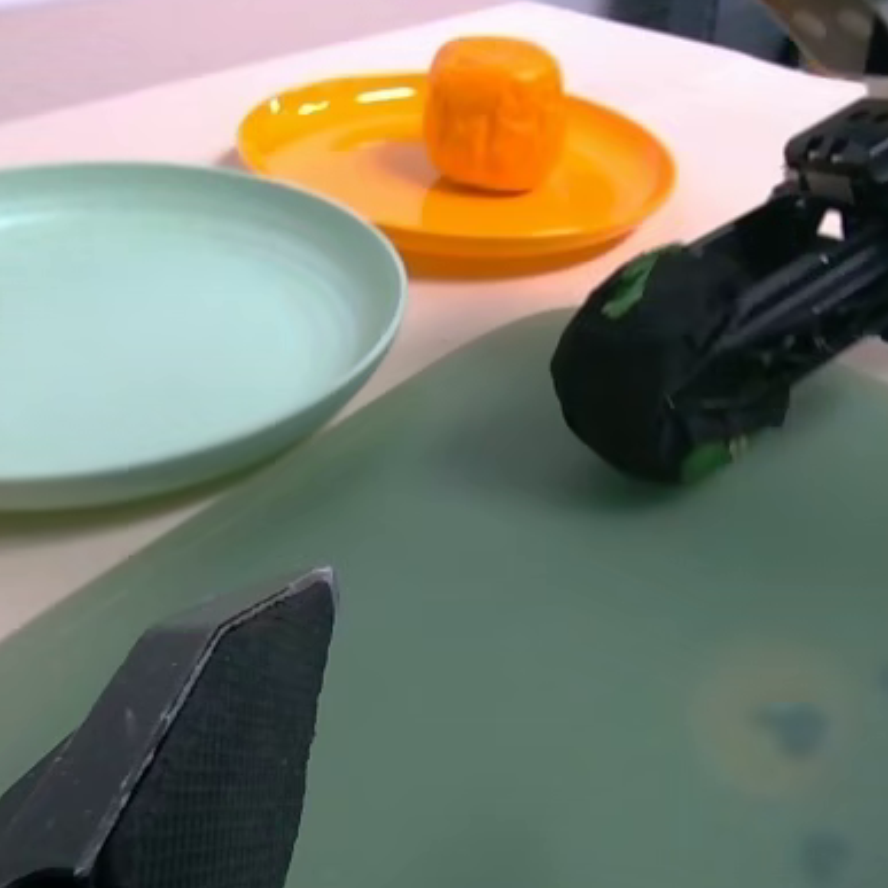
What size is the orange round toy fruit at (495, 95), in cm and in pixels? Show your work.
Actual span ≈ 6.3 cm
Endpoints: (495, 37), (495, 189)
Span in the image = 189 - 37 = 152 px
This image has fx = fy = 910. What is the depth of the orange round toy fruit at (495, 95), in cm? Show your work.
Depth = focal length × actual span / span in the image = 910 × 6.3 / 152 = 37.7 cm
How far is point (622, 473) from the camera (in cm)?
25.7
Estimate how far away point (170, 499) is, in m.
0.24
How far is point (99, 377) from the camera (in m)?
0.28
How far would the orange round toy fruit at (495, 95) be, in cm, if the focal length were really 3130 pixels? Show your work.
Depth = focal length × actual span / span in the image = 3130 × 6.3 / 152 = 129.7 cm
